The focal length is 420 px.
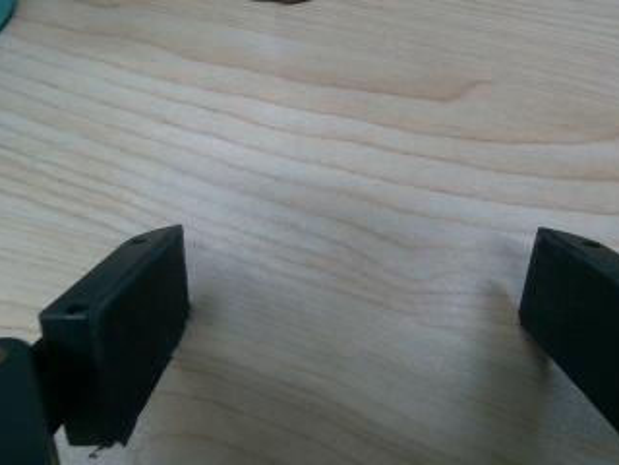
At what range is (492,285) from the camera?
4.13 inches

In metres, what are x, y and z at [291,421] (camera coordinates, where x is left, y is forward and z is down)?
(0.004, 0.091, 0.041)

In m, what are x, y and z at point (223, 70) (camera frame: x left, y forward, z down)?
(0.029, 0.141, -0.054)

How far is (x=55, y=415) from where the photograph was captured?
59 millimetres

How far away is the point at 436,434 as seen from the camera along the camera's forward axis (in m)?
0.089

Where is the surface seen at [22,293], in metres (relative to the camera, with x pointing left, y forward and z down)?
(0.072, 0.105, 0.015)

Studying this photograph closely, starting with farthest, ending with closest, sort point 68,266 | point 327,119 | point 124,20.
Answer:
1. point 124,20
2. point 327,119
3. point 68,266

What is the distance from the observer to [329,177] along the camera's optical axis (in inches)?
4.75

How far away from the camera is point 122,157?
0.409ft

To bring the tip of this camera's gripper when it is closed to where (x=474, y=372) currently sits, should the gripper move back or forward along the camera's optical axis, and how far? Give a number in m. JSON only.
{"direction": "back", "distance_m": 0.017}

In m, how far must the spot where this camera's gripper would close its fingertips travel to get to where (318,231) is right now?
0.010

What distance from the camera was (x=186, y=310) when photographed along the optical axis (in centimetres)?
9.9

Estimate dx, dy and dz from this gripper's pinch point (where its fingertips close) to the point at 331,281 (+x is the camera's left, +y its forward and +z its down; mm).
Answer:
(4, -6, 6)

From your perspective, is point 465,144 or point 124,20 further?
point 124,20

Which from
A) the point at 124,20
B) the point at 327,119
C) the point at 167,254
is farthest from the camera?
the point at 124,20

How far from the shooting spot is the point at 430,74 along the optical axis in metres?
0.139

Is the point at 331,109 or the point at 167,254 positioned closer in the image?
the point at 167,254

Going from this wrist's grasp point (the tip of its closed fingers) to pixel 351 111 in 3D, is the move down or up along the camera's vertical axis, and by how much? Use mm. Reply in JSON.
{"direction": "up", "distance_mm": 44}

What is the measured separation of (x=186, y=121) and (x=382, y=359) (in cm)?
9.1

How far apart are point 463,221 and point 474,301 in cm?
2.2

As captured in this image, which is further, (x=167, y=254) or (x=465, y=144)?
(x=465, y=144)

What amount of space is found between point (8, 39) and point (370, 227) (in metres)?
0.145

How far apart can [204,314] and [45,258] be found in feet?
0.150

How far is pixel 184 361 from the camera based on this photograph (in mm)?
97

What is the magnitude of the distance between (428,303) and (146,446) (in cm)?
7.1

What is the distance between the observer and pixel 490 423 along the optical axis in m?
0.090

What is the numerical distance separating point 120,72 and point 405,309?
0.119 m
